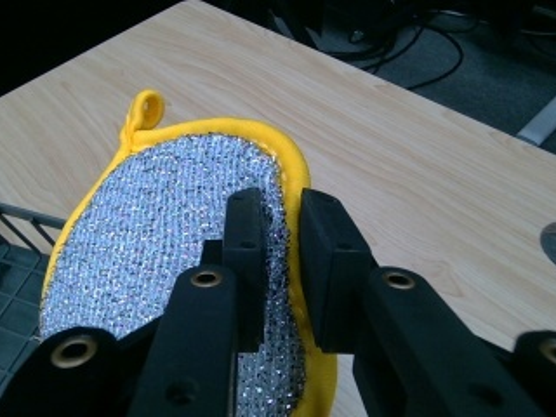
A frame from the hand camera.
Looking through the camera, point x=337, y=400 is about 0.234 m away.
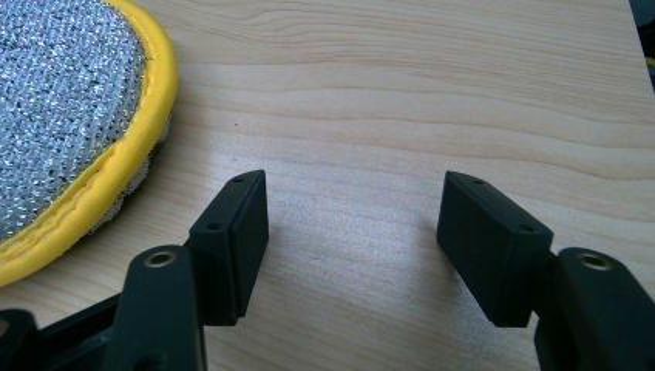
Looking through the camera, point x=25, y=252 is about 0.084 m away.
